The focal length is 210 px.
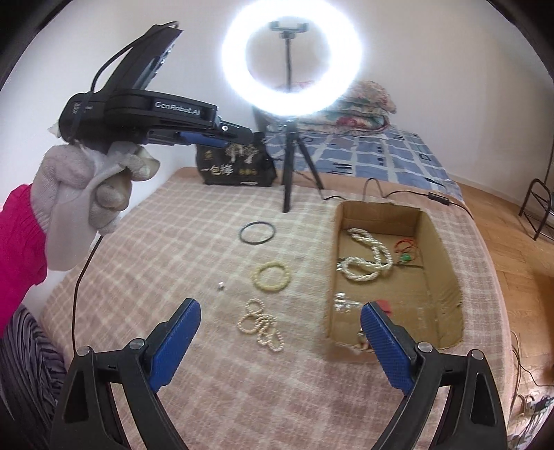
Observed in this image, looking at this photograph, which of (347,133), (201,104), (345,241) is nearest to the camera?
(201,104)

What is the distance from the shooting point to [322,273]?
0.321 m

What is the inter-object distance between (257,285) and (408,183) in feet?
1.806

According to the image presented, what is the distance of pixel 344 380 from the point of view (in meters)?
0.197

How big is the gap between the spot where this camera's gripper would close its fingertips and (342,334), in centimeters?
15.8

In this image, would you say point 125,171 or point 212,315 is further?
point 212,315

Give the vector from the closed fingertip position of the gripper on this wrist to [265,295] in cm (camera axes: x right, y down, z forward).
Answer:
(-2.0, 4.3, 17.3)

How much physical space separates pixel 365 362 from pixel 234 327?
0.175m

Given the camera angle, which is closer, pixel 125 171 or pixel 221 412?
pixel 125 171

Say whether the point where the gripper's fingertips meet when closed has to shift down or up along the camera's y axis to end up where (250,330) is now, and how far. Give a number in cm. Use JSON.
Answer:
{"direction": "down", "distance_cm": 8.1}

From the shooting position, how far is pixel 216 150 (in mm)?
551

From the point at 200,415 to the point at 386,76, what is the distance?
70.04 inches

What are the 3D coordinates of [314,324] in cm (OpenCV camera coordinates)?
(4.7, 10.8, 25.9)

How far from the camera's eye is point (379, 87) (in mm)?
780

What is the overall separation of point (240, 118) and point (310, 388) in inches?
46.04

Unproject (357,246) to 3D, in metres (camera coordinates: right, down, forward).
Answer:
(0.136, 0.010, 0.349)

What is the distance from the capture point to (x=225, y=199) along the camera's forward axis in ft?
1.761

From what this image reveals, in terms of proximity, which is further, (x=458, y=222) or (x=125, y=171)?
(x=458, y=222)

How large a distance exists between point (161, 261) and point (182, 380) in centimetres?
24.1

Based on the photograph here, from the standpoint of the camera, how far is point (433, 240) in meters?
0.278

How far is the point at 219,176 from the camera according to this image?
585 mm

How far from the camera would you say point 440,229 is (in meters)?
0.365

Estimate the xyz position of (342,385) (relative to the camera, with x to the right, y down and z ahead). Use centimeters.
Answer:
(7.2, 16.4, 19.3)

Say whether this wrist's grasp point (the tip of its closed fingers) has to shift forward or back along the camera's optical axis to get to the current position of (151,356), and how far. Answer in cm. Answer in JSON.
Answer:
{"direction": "back", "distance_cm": 6.8}

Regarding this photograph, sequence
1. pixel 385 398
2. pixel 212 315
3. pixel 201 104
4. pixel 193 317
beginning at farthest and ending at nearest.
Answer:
pixel 212 315 → pixel 385 398 → pixel 201 104 → pixel 193 317

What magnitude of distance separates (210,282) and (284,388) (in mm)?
201

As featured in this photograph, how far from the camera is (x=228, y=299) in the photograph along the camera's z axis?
30.2 cm
